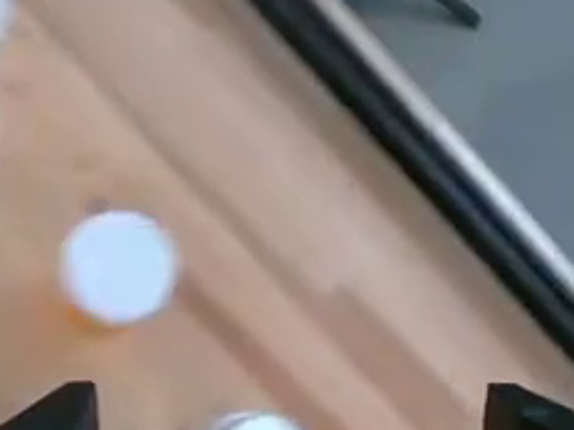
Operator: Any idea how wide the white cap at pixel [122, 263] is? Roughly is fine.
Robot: The real width of the white cap at pixel [122, 263] is roughly 5cm.
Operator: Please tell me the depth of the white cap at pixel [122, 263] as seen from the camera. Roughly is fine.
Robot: The distance between the camera and the white cap at pixel [122, 263] comes out to 32cm.
